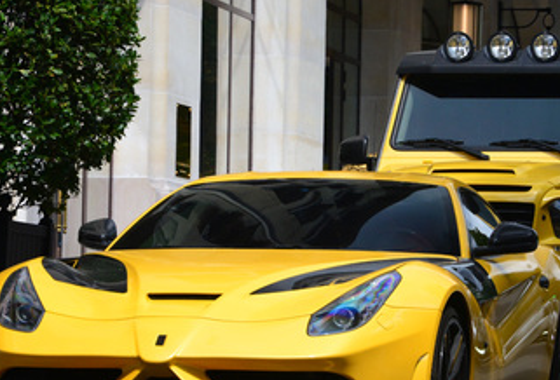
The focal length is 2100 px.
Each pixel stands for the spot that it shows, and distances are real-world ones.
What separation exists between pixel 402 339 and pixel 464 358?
732 mm

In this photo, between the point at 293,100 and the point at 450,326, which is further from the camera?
the point at 293,100

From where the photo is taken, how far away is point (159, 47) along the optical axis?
19038 millimetres

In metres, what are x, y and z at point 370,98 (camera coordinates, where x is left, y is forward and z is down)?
(-1.16, 26.91, -1.17)

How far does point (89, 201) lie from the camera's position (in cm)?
1880

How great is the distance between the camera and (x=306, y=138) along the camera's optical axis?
22.6 metres

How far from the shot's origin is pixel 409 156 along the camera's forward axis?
41.7ft

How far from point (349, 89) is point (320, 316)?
18.5m

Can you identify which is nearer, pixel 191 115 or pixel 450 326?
pixel 450 326

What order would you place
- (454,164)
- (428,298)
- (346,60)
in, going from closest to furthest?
(428,298), (454,164), (346,60)

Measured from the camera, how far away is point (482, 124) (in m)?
12.9

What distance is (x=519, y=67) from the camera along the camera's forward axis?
42.6ft

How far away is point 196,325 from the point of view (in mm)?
8359

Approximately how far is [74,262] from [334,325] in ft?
5.05

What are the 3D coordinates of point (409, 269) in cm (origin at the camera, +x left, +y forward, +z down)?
(-54, 872, 33)

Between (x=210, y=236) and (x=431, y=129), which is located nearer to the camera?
(x=210, y=236)

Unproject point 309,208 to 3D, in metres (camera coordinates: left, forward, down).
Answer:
(-0.14, 9.82, 0.09)

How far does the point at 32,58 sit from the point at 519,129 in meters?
3.26

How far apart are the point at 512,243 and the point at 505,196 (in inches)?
90.9

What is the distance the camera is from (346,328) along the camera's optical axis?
329 inches

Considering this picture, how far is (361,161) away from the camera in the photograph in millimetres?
12530

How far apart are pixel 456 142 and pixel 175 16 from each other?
6.95m

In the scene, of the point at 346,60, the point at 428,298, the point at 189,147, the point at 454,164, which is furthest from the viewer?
the point at 346,60
